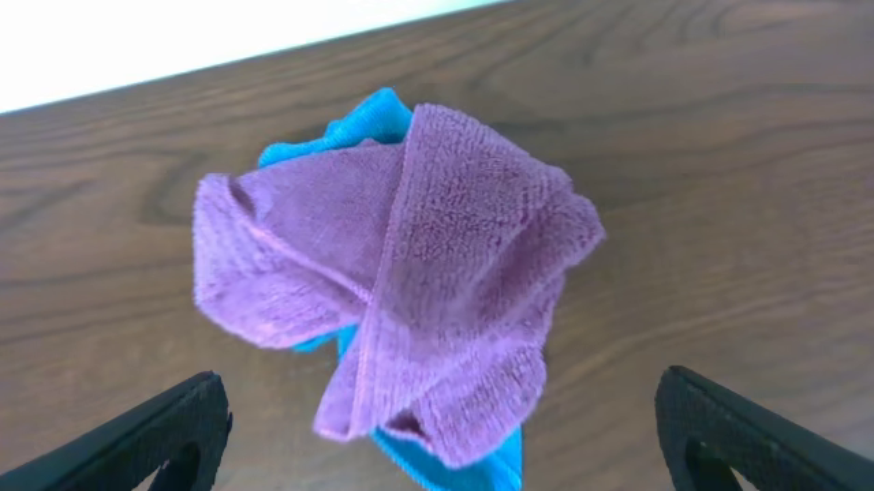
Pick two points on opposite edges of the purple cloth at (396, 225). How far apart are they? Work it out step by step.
True span ≈ 15.1 cm
Edge pixels: (327, 437), (436, 105)
Span in pixels = √((436 - 327)² + (437 - 105)²) = 349 px
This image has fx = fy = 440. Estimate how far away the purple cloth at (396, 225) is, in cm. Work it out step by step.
Depth = focal length × true span / span in pixels = 440 × 15.1 / 349 = 19.0 cm
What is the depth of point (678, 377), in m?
0.085
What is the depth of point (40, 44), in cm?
26.6
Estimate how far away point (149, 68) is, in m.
0.284
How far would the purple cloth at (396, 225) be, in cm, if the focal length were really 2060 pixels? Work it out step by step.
Depth = focal length × true span / span in pixels = 2060 × 15.1 / 349 = 89.1 cm
